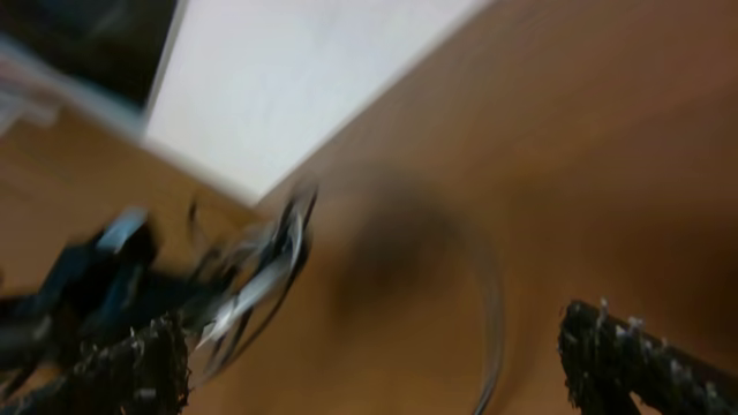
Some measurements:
Operator: how far is it the surface at <660, 219> to the surface at <360, 40>
[1] 53.7 centimetres [2] 15.3 centimetres [3] 28.7 centimetres
Robot: 1
Operator: how far is it the surface at <436, 339> to the surface at <166, 376>
[1] 22.8 centimetres [2] 35.2 centimetres
Robot: 1
Operator: how far is it the surface at <330, 67> to the surface at <520, 48>
[1] 129.8 centimetres [2] 236.5 centimetres [3] 71.2 centimetres [4] 39.1 centimetres
Robot: 4
Operator: For this image, determine the depth of the surface at <330, 67>.
[1] 68.0 centimetres [2] 104.1 centimetres
Robot: 1
Operator: Checking: how far is the surface at <520, 48> from my camera right now?
[1] 23.1 centimetres [2] 37.1 centimetres
Robot: 2
